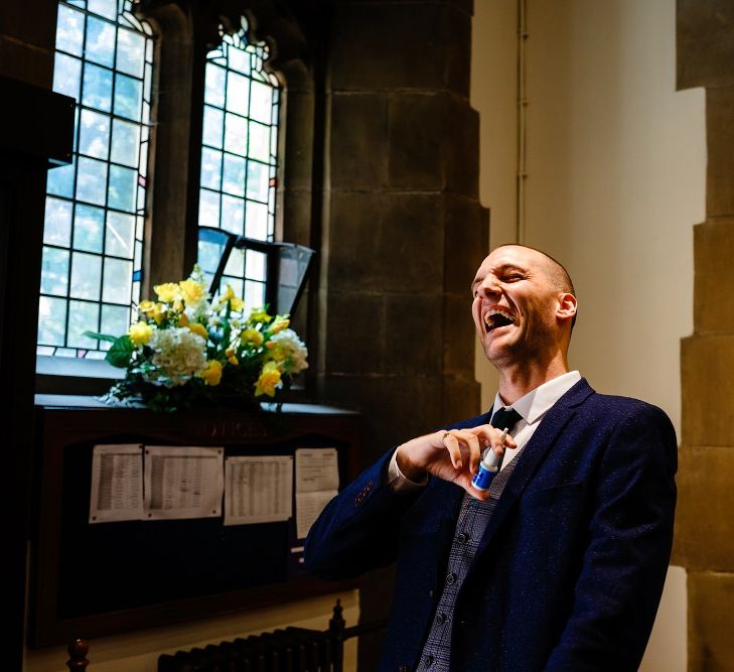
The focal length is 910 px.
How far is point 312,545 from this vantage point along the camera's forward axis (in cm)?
184

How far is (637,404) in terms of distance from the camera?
1.58 meters

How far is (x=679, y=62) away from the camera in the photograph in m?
3.96

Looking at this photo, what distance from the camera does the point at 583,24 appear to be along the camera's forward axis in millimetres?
4293

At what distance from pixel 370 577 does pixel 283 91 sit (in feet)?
6.96

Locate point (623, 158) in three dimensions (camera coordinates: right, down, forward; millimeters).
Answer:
(1161, -801, 4098)

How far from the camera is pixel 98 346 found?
3.19 meters

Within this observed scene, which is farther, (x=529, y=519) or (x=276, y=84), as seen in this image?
(x=276, y=84)

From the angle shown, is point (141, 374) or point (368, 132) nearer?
point (141, 374)

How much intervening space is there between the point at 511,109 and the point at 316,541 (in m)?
3.02

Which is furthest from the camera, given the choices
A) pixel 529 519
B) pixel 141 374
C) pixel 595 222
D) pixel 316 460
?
pixel 595 222

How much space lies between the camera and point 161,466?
2.85 metres

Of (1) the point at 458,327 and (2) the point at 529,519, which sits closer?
(2) the point at 529,519

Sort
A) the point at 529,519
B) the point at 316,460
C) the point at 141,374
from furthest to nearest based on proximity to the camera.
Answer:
1. the point at 316,460
2. the point at 141,374
3. the point at 529,519

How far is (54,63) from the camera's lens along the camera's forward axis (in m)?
2.83

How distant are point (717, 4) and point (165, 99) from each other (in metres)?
2.37

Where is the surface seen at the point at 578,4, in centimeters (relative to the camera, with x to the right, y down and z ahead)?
(101, -158, 432)

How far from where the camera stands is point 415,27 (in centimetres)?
395

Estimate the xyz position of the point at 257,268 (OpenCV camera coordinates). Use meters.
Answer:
(-0.45, -0.28, 3.74)

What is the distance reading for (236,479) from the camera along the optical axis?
3.10 meters

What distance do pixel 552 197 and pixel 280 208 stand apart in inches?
51.8

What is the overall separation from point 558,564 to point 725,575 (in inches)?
100

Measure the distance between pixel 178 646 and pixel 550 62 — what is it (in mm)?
3114
